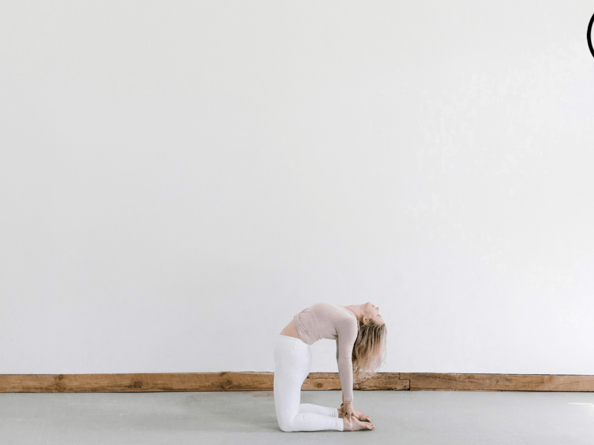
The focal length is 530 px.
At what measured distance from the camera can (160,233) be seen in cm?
428

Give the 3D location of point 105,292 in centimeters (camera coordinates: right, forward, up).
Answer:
(-154, 427, -56)

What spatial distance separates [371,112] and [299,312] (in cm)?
173

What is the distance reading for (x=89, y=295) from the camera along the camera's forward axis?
427cm

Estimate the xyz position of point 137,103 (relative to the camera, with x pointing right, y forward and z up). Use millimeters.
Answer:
(-1299, 4282, 970)

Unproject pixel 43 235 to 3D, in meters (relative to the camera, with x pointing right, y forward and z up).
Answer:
(-2.04, 4.26, -0.10)

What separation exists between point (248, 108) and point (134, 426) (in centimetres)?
248

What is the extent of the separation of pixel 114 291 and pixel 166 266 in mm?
462

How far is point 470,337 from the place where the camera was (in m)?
4.34

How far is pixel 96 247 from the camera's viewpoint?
4271mm

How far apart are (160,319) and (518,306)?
287cm

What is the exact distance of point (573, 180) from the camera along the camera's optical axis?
435 cm

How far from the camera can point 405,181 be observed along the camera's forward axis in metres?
4.33

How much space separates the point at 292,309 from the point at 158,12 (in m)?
2.64

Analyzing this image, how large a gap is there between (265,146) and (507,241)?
209 centimetres

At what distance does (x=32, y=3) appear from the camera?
13.9ft

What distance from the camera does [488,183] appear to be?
4.34 m

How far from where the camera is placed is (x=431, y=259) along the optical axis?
4.33 metres
